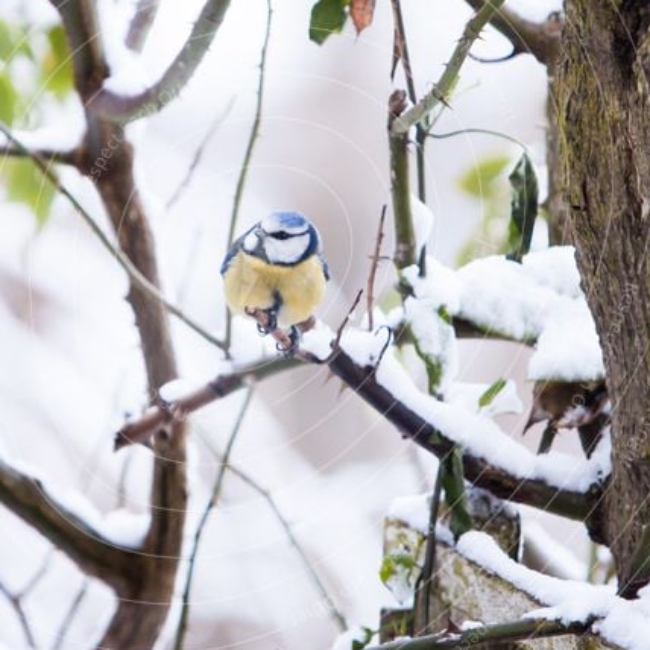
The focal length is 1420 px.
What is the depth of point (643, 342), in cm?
85.8
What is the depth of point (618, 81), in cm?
82.3
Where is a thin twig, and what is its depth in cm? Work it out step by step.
Location: (246, 158)
Opposite edges: (225, 350), (271, 3)
Apparent size = √((271 − 225)² + (350 − 3)²) = 350 px
True size ≈ 22.0 cm
Distance = focal length × true size / apparent size = 1420 × 22.0 / 350 = 89.3 cm
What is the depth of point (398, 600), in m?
0.92
